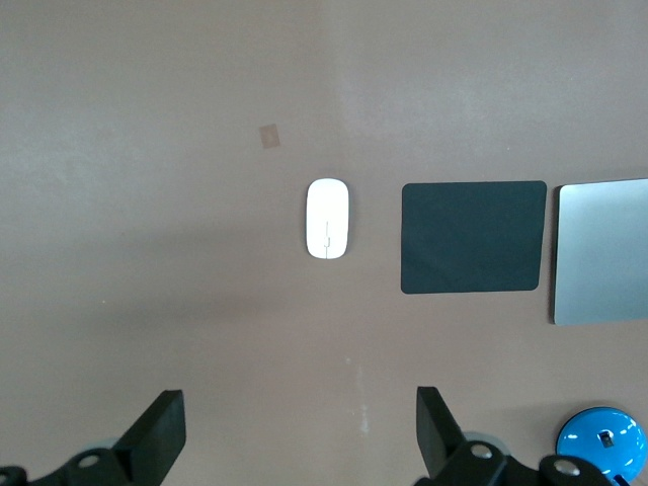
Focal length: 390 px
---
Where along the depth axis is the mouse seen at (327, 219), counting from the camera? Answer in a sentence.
The mouse seen at (327, 219) appears at a camera distance of 21.3 inches.
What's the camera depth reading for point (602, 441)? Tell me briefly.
The camera sees point (602, 441) at a depth of 24.1 inches.
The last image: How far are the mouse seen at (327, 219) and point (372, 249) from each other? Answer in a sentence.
The estimated distance from point (372, 249) to the mouse seen at (327, 219) is 3.2 inches.
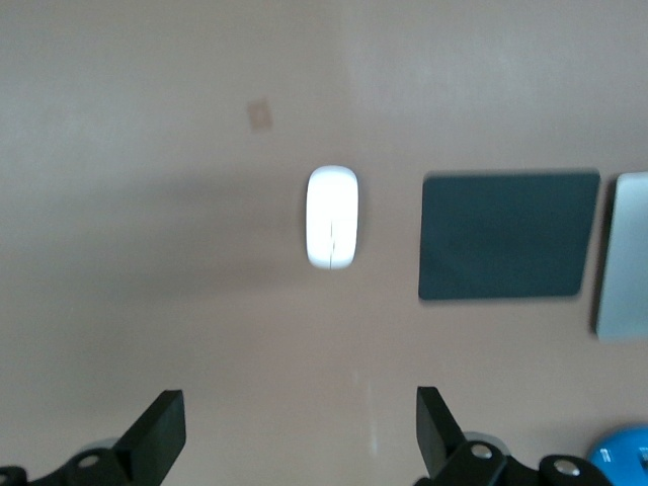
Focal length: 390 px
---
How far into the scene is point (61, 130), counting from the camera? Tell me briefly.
The picture puts point (61, 130) at a depth of 17.0 inches.
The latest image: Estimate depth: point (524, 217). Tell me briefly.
Looking through the camera, point (524, 217) is about 18.2 inches away.
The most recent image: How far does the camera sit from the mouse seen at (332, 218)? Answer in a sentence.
In camera coordinates, the mouse seen at (332, 218) has a depth of 17.5 inches.
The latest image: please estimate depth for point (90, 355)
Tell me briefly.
The camera's distance to point (90, 355) comes out to 20.3 inches.
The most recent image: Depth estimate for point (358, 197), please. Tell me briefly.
The camera sees point (358, 197) at a depth of 18.0 inches.
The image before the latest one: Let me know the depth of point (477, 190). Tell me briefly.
The camera is separated from point (477, 190) by 21.8 inches.
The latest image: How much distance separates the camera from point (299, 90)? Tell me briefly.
The distance between the lens and point (299, 90) is 16.6 inches.
